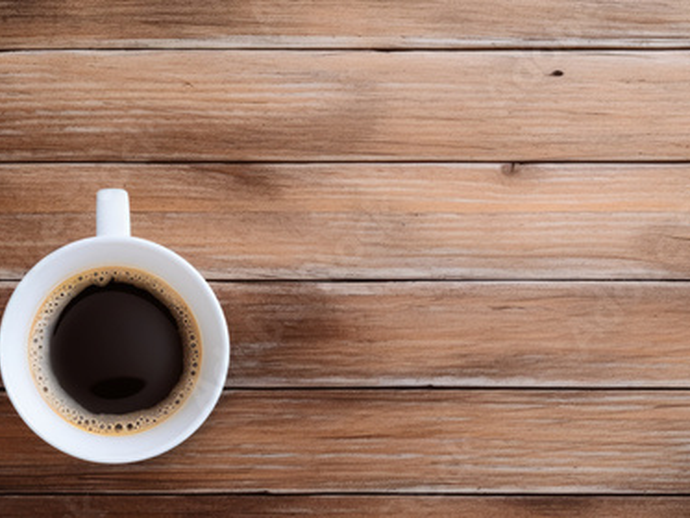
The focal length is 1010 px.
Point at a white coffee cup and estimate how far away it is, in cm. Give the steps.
Pixel: (98, 258)
Edges: (108, 189), (115, 463)
Span in pixels = √((115 − 108)² + (463 − 189)²) = 274 px
Real span ≈ 10.9 cm
Distance from the camera = focal length × real span ÷ span in pixels = 1010 × 10.9 ÷ 274 = 40.2 cm
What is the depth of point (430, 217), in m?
0.449
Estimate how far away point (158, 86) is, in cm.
44.6
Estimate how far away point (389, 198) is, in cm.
44.8
